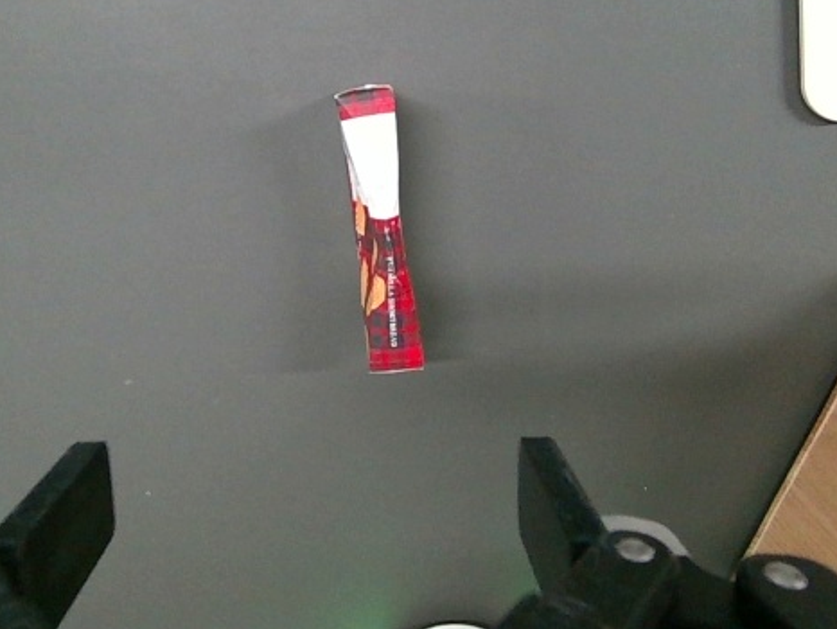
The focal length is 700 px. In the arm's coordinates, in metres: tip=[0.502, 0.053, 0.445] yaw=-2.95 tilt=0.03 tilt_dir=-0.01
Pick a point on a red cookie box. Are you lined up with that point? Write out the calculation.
Red cookie box: pixel (383, 232)
Going straight down, the gripper lands at: (357, 218)
Offset right in the image ≈ 0.019 m
Offset up in the image ≈ -0.009 m
Image right, in the arm's axes = (cos(yaw), sin(yaw)) = (cos(-2.95), sin(-2.95)) = (-0.982, -0.190)
Image up, in the arm's axes = (-sin(yaw), cos(yaw)) = (0.190, -0.982)
Move = offset right × image right + offset up × image up = 0.019 × (-0.982, -0.190) + (-0.009) × (0.190, -0.982) = (-0.020, 0.005) m
Target = tip + move = (0.502, 0.053) + (-0.020, 0.005) = (0.482, 0.058) m
Length of the move = √((-0.020)² + 0.005²) = 0.021 m
Lined up (within 0.02 m)? 0.021 ≥ 0.02, so no
